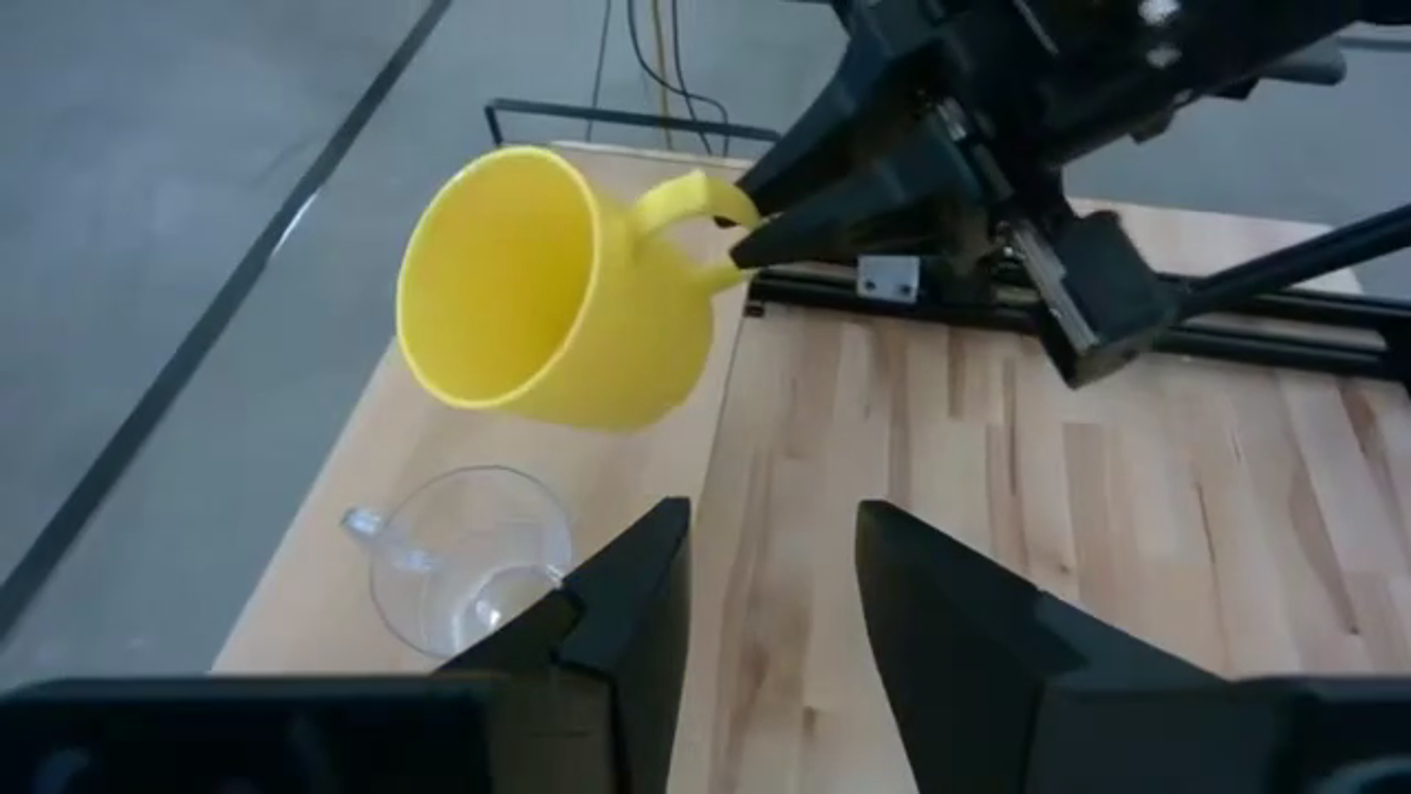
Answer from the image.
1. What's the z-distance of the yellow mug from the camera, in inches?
I'd estimate 10.3 inches.
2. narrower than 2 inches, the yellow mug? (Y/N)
N.
